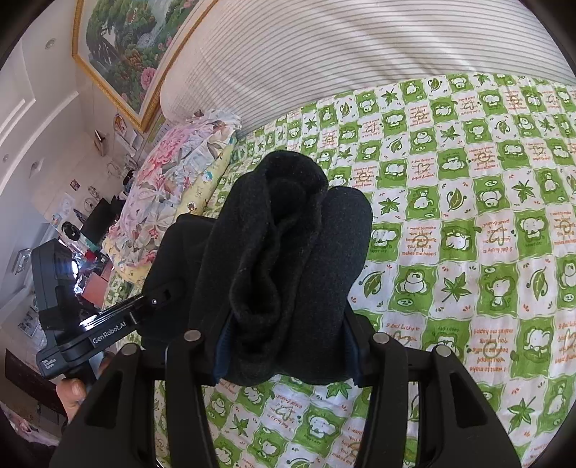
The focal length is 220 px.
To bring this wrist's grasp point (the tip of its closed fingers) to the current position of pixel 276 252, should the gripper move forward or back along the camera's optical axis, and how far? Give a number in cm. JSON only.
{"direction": "back", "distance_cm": 2.7}

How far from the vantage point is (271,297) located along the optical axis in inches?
3.78

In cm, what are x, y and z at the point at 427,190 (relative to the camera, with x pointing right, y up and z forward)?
(15.2, 5.1, 19.9)

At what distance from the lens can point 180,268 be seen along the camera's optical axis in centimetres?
20.1

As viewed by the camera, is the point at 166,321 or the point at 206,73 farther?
the point at 206,73

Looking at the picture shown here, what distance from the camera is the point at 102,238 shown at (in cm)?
201.0

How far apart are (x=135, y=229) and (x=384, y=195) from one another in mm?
489

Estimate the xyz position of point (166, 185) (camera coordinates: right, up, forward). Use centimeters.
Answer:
(-27.4, 11.9, 44.4)

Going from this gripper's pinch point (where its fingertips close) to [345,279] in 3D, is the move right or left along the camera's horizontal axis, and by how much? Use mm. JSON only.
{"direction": "right", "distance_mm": 26}

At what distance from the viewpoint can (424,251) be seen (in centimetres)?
17.3

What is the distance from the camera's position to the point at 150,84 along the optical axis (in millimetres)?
755

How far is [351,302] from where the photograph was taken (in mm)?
190

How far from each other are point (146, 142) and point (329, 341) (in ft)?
5.924

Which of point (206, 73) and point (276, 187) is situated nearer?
point (276, 187)

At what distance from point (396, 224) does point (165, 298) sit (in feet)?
0.782

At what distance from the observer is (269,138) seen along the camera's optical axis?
1.516 feet

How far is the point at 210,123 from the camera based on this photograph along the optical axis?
475 millimetres

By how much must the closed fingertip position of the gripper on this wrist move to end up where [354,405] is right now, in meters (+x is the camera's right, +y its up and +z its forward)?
(0.054, -0.098, 0.005)

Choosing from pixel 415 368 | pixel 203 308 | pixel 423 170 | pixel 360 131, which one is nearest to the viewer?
pixel 415 368

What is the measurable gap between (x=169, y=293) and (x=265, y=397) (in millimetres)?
139

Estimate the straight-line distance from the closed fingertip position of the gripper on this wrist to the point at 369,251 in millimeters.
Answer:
117

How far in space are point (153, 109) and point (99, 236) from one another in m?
1.984

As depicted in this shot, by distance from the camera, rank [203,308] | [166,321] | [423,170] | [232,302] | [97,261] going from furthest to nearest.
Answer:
[97,261] > [423,170] > [166,321] > [203,308] > [232,302]

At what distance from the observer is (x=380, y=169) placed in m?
0.254

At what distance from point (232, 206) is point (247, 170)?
0.389 m

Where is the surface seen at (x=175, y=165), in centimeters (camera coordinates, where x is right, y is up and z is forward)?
(-25.6, 16.8, 44.6)

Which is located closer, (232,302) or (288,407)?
(232,302)
